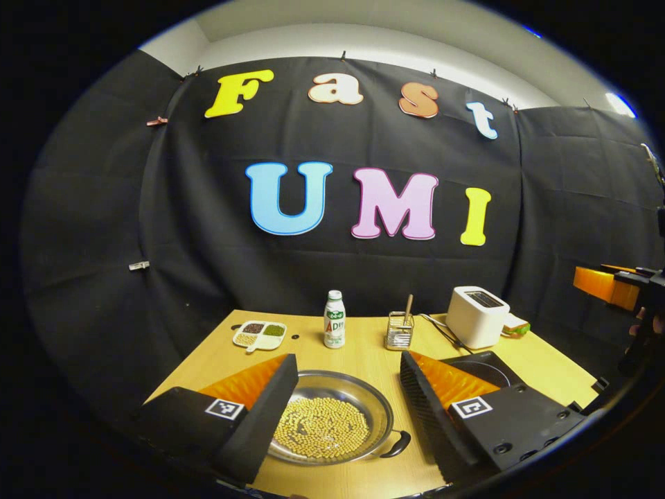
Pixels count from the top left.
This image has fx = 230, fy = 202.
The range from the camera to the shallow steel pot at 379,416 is 31.1 centimeters.
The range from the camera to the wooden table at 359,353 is 59.2 centimeters.
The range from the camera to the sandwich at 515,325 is 50.8 centimeters.
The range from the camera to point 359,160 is 80.7 centimeters.
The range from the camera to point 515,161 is 76.8 centimeters.
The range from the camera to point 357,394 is 38.6 centimeters.
